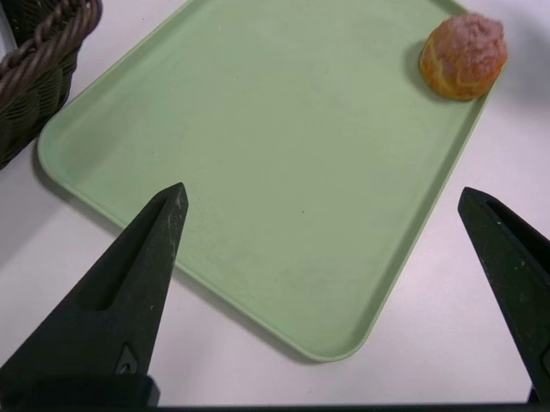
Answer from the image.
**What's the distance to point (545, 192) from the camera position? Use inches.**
around 13.3 in

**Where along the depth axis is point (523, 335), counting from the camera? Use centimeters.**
around 8.6 cm

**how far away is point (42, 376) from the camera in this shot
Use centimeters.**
around 6.2 cm

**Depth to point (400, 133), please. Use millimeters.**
around 326 mm

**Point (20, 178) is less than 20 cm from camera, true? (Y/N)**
N

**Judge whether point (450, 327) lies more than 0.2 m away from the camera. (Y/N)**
Y

